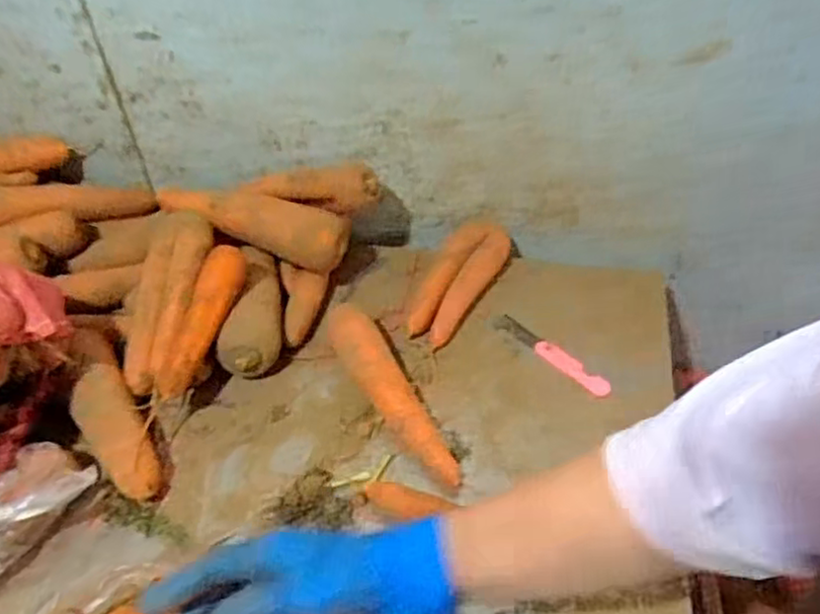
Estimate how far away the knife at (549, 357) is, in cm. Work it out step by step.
Edge pixels: (500, 316), (609, 394)
Real size across the view ≈ 14.1 cm
Size in pixels = √((609 − 500)² + (394 − 316)²) = 134 px
Focal length ≈ 690 px
Distance = focal length × real size ÷ size in pixels = 690 × 14.1 ÷ 134 = 72.6 cm
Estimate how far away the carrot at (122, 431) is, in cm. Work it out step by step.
Edge pixels: (85, 369), (148, 499)
Real size across the view ≈ 13.6 cm
Size in pixels = √((148 − 85)² + (499 − 369)²) = 144 px
Distance = focal length × real size ÷ size in pixels = 690 × 13.6 ÷ 144 = 65.2 cm
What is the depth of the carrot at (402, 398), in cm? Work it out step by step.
Edge pixels: (337, 305), (452, 490)
Real size across the view ≈ 21.2 cm
Size in pixels = √((452 − 337)² + (490 − 305)²) = 218 px
Distance = focal length × real size ÷ size in pixels = 690 × 21.2 ÷ 218 = 67.1 cm
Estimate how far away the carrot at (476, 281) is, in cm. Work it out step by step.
Edge pixels: (508, 234), (429, 339)
Real size across the view ≈ 14.9 cm
Size in pixels = √((508 − 429)² + (339 − 234)²) = 131 px
Distance = focal length × real size ÷ size in pixels = 690 × 14.9 ÷ 131 = 78.5 cm
